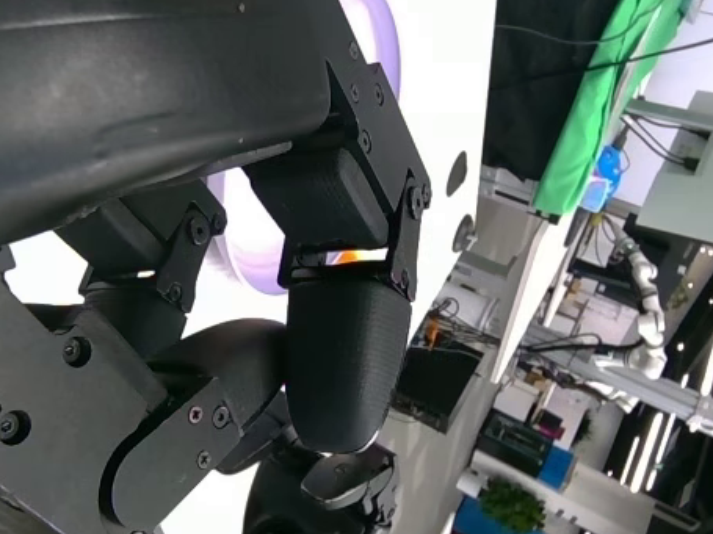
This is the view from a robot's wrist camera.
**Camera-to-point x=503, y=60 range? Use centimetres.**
Roughly 97 centimetres from the viewpoint.

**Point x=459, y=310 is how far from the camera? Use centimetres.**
About 251 centimetres.

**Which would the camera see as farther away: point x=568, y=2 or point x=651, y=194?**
Point x=651, y=194, I'd say.

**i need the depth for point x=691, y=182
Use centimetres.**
It's about 142 centimetres away.

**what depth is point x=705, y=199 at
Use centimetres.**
Point x=705, y=199 sits about 139 centimetres away.

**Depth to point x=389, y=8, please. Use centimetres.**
41 centimetres or so.

